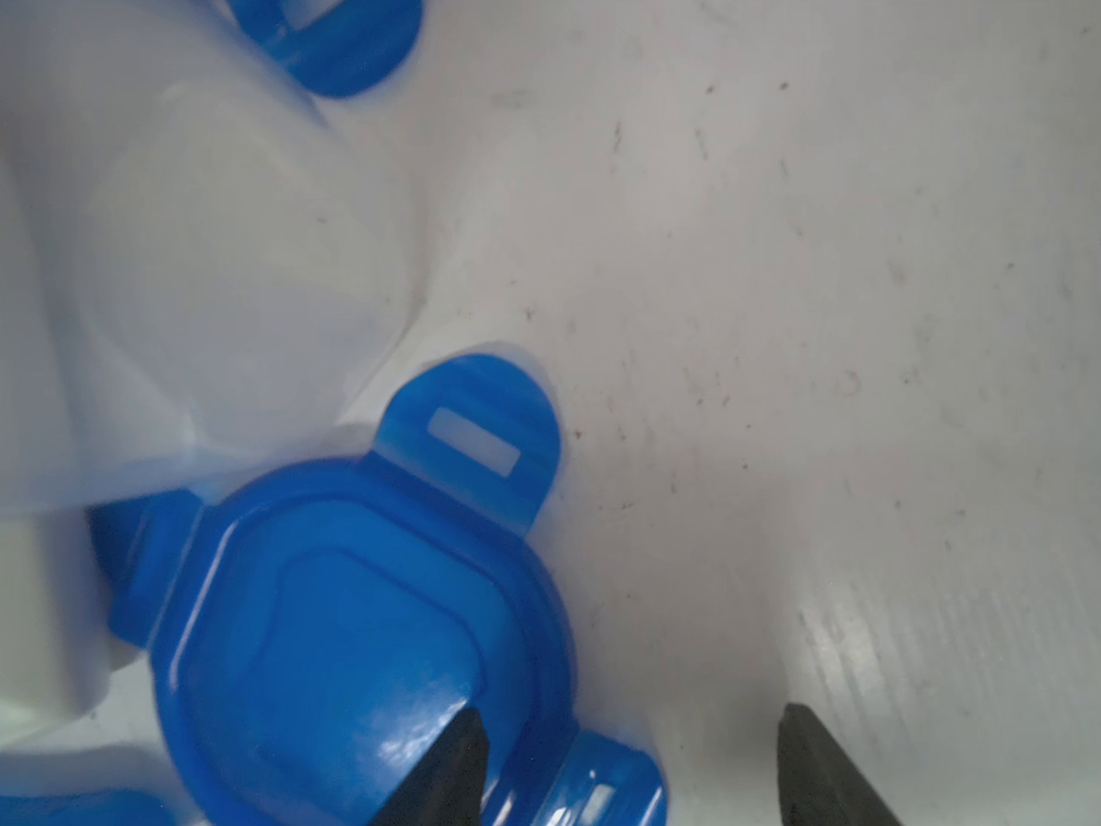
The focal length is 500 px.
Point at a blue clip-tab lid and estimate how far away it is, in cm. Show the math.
Position in the image: (356, 645)
Edge pixels: (161, 724), (563, 608)
Apparent size = sqrt((563 - 161)^2 + (724 - 608)^2) = 418 px
Physical size: about 8.1 cm
Depth = focal length * physical size / apparent size = 500 * 8.1 / 418 = 9.7 cm
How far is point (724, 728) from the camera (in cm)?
9.8
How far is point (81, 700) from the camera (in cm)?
8.9
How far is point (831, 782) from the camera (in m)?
0.07
